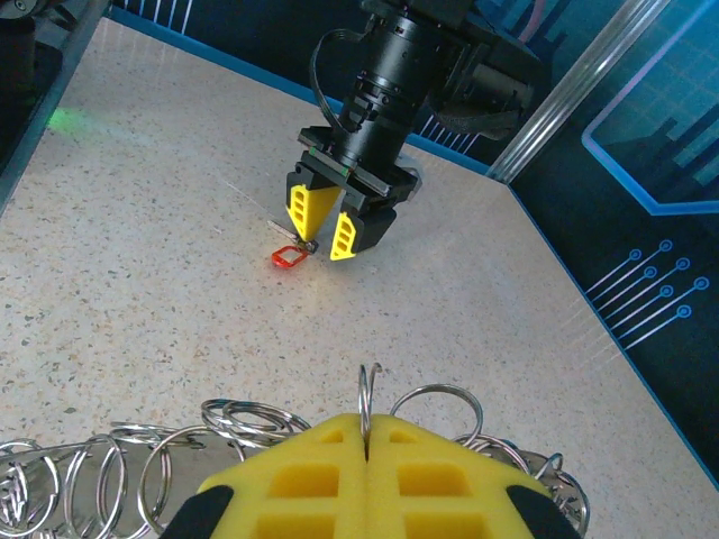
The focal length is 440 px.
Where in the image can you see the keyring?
(365, 391)

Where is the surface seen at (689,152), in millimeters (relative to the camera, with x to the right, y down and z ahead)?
(475, -177, 630)

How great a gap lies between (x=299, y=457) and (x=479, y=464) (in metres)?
0.029

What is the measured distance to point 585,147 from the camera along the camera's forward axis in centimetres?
77.7

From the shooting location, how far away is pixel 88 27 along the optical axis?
0.486 meters

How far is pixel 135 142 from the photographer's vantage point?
1.304 feet

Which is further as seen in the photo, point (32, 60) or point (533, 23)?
point (533, 23)

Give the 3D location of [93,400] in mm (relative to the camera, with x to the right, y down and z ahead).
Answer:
(-146, 69, 237)

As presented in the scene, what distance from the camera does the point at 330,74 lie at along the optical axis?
2.325 ft

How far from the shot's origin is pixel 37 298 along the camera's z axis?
0.848 feet

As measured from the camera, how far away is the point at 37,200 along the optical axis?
11.96 inches

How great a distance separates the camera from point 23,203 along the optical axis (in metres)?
0.296

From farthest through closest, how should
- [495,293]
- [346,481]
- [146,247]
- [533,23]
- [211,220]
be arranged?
1. [533,23]
2. [495,293]
3. [211,220]
4. [146,247]
5. [346,481]

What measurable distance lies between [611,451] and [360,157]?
38.6 cm

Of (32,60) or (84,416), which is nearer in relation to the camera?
(84,416)

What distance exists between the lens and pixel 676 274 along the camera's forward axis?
613 mm

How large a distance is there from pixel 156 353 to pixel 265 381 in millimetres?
72

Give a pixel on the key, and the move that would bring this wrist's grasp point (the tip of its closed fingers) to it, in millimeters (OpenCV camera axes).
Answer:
(289, 257), offset (-66, -49, 302)

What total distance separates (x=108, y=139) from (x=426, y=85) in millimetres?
277
